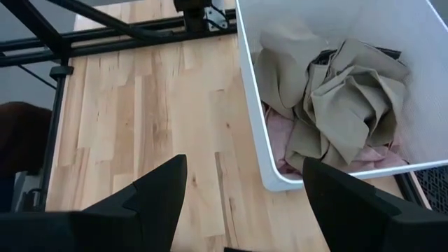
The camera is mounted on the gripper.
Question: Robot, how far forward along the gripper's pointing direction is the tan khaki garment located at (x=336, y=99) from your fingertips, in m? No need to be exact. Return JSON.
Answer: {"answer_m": 0.24}

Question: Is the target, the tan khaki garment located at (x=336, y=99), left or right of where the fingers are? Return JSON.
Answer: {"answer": "right"}

